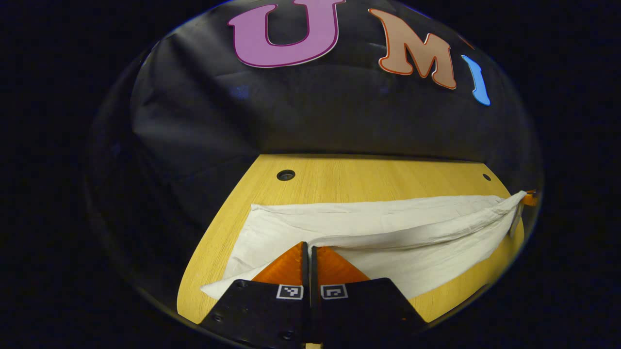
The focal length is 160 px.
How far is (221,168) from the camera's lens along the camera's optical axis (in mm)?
494

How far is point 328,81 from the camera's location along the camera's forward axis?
313 mm

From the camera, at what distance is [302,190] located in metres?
0.393

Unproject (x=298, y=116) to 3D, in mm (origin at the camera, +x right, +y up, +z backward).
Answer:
(-35, 195, -399)

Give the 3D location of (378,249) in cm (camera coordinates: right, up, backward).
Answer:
(10.8, -12.9, -20.6)

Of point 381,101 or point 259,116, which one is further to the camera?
point 259,116

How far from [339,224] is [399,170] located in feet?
0.979

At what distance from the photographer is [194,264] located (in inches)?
7.88

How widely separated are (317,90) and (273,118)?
6.01 inches

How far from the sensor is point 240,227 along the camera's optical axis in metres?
0.297

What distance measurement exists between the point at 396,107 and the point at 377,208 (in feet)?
1.019

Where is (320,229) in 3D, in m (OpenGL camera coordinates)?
(0.019, -0.111, -0.279)

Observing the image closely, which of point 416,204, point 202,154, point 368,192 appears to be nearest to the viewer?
point 416,204

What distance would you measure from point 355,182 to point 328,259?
31.9 cm

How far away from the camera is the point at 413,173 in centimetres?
41.5

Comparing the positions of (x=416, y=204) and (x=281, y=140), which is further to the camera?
(x=281, y=140)

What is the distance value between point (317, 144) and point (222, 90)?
350mm

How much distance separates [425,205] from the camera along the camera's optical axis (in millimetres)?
297

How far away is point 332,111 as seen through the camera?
1.238 ft

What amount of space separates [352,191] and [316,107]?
267 mm

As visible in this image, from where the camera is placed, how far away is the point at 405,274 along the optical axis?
0.167 m

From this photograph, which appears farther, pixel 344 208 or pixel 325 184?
pixel 325 184

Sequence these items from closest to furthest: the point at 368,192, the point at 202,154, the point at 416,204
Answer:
the point at 416,204, the point at 368,192, the point at 202,154
